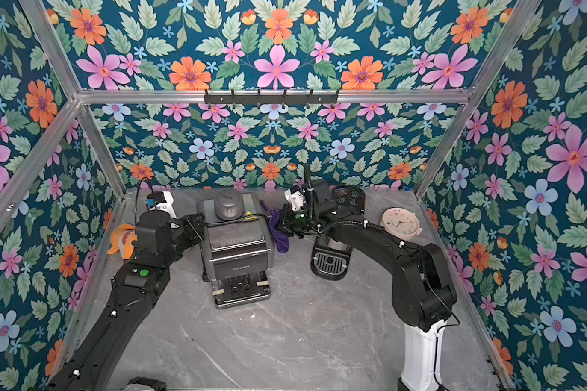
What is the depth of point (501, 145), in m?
0.87
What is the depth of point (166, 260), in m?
0.63
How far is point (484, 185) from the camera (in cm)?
92.8
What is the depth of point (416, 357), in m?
0.61
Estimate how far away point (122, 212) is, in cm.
118.4
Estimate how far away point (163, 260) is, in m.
0.59
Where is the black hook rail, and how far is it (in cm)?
(260, 99), 93.3 cm
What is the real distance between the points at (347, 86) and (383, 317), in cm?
69.3
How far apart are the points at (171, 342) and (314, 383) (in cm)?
39.8
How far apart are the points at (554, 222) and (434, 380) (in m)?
0.47
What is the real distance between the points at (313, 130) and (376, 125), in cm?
20.8
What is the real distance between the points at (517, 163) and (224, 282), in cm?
85.0
